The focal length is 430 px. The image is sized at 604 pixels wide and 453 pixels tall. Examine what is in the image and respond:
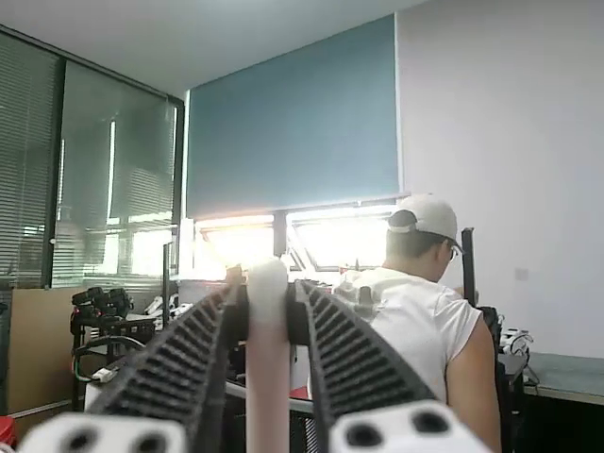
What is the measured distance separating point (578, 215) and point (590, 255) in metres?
0.166

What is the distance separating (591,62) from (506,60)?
341mm

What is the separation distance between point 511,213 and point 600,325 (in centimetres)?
55.1

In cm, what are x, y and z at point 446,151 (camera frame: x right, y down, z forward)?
(72.9, -33.6, 208.2)

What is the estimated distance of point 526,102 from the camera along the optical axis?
1.926m

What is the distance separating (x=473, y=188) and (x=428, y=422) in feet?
6.853

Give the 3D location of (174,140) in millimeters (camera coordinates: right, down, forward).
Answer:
(-935, -618, 3288)

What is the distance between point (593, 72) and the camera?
1786mm

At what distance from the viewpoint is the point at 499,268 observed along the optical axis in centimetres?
190.8

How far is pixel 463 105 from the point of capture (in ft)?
6.788

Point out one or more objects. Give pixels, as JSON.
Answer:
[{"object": "smooth white plastic pen", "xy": [266, 378]}]

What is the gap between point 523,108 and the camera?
1928 mm

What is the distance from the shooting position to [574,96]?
1.818 meters

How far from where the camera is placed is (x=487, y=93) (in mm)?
2020

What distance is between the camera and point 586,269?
1729 millimetres
